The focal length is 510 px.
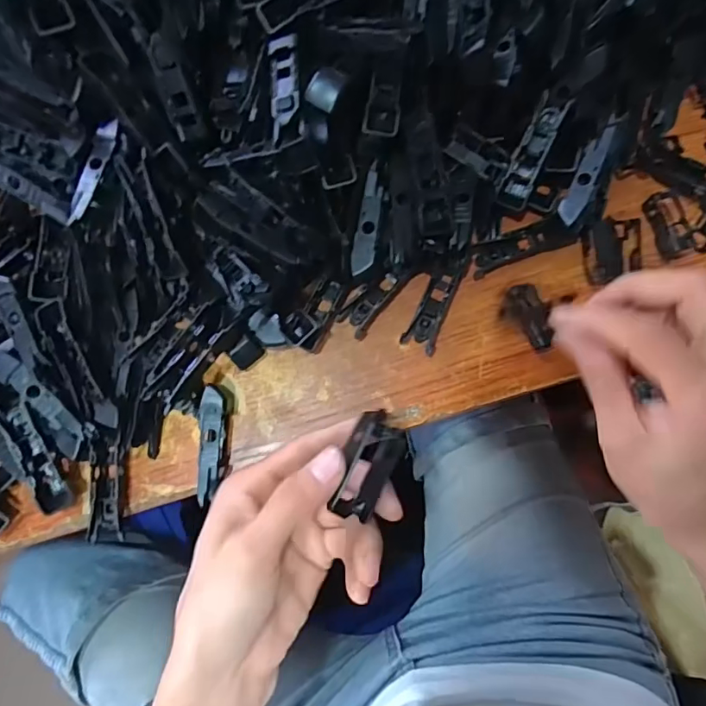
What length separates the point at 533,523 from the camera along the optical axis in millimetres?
398

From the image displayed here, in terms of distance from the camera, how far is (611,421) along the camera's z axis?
0.23 metres

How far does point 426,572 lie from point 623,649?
0.502 ft

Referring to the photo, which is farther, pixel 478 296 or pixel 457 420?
pixel 457 420

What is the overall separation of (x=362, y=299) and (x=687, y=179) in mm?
213

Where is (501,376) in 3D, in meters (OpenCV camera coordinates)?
(0.089, 0.014, 0.308)

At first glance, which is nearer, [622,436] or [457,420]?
[622,436]

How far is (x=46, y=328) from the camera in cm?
28.8

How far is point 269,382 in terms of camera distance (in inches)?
12.30

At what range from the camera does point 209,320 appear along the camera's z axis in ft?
0.96

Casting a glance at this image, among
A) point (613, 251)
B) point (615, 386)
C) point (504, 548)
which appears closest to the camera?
point (615, 386)

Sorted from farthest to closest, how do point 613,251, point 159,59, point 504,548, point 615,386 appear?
point 504,548 > point 613,251 > point 159,59 > point 615,386

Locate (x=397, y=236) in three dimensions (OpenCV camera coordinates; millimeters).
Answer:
(26, -69, 300)

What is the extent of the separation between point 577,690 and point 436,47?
1.334 ft

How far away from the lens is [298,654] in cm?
43.2

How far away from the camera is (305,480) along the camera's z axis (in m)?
0.22

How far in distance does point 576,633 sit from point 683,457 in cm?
22.4

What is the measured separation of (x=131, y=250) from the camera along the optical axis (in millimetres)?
296

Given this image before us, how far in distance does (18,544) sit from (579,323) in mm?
329

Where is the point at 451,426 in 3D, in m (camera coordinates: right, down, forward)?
(0.083, 0.062, 0.431)

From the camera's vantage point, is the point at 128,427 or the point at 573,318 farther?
the point at 128,427

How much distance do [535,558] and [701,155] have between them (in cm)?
30.2

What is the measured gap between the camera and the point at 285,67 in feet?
0.88
